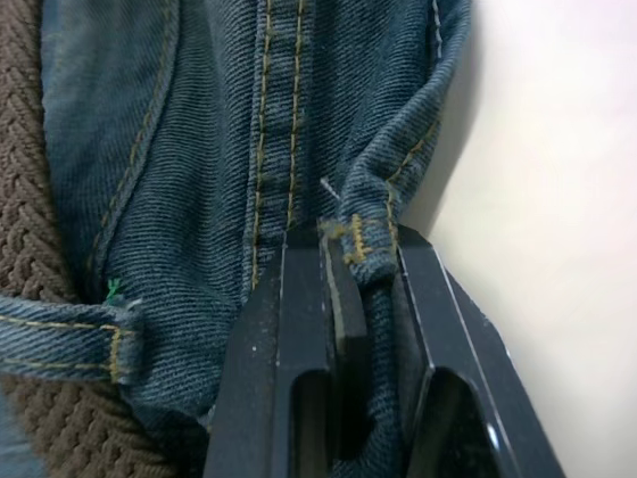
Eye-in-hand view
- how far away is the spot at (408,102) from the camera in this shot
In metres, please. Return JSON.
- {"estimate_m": 0.086}
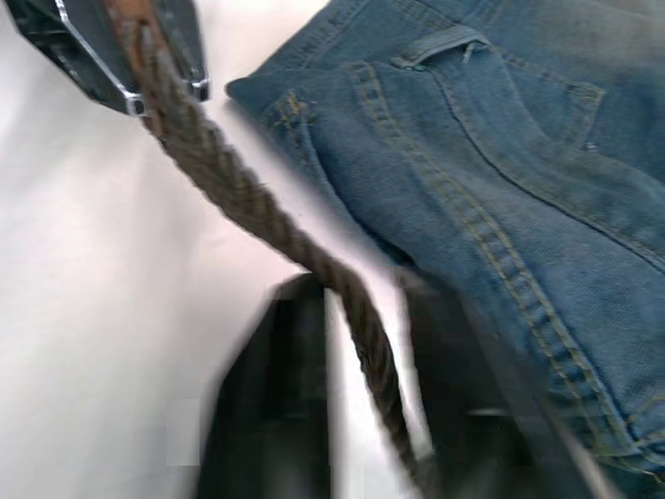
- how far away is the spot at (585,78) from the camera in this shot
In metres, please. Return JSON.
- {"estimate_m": 0.192}
